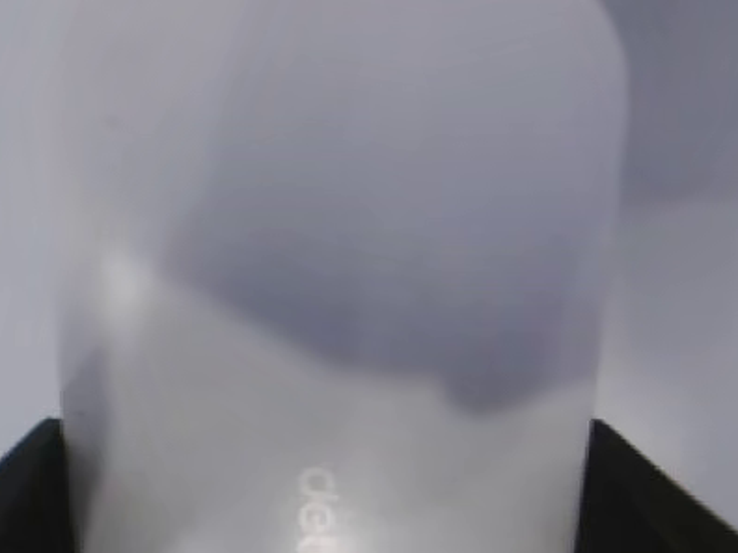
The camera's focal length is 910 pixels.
Q1. What depth does the camera see the spot at (x=724, y=466) at?
[A] 24.1 cm
[B] 13.4 cm
A1. A

Q2. What depth does the camera see the spot at (x=532, y=464) at?
[A] 23.0 cm
[B] 10.5 cm
A2. B

Q3. What depth does the camera see the eraser at (x=332, y=337) at?
[A] 5.1 cm
[B] 9.9 cm
A3. B

Q4. What depth does the camera see the spot at (x=248, y=410) at?
[A] 35.7 cm
[B] 10.1 cm
[C] 5.4 cm
[D] 19.0 cm
A4. B

Q5. What depth does the camera see the spot at (x=183, y=509) at?
[A] 16.3 cm
[B] 10.6 cm
A5. B

Q6. What depth does the camera see the spot at (x=287, y=378) at?
[A] 5.0 cm
[B] 10.0 cm
A6. B

